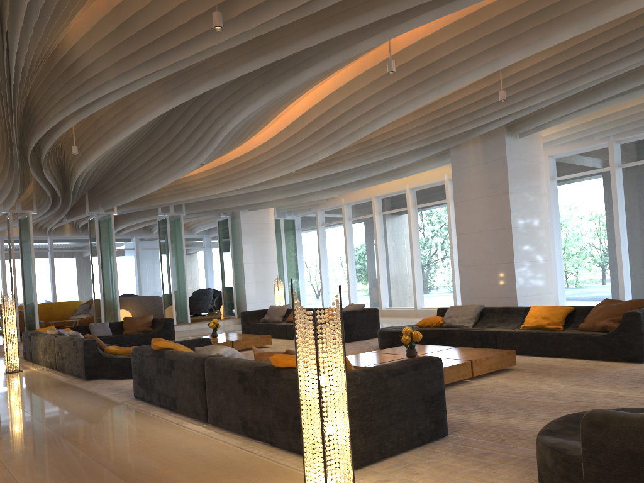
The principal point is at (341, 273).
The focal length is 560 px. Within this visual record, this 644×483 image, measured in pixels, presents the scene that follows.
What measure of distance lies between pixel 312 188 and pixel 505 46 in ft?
28.5

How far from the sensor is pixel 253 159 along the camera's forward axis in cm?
1199

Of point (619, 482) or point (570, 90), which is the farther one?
point (570, 90)

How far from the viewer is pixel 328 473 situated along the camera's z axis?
2.66 metres

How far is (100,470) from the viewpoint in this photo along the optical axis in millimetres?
3784

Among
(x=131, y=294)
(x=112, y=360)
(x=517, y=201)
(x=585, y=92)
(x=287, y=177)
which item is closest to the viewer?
(x=112, y=360)

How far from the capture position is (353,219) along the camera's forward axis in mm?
17213

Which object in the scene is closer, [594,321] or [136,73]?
[136,73]

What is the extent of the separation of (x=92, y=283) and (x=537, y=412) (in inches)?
556

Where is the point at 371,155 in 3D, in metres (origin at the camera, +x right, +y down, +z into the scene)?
(0.62, -2.38, 11.20)

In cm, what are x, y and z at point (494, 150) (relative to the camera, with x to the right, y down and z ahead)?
(278, -224, 1013)

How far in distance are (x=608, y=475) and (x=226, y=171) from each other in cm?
1179

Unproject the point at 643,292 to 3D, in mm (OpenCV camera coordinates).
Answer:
(5849, 357, 10811)

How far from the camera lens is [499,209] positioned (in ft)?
33.2

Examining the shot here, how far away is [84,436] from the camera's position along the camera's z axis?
4719 mm

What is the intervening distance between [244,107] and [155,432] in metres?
4.72

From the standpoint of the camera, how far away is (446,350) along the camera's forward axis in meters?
6.69

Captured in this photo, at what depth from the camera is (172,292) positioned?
53.0ft

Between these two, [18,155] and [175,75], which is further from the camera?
[18,155]

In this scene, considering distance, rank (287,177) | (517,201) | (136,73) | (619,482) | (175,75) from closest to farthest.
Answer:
(619,482) < (136,73) < (175,75) < (517,201) < (287,177)

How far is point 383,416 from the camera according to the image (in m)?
3.50

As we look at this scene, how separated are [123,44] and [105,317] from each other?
11454mm

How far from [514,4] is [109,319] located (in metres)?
13.6
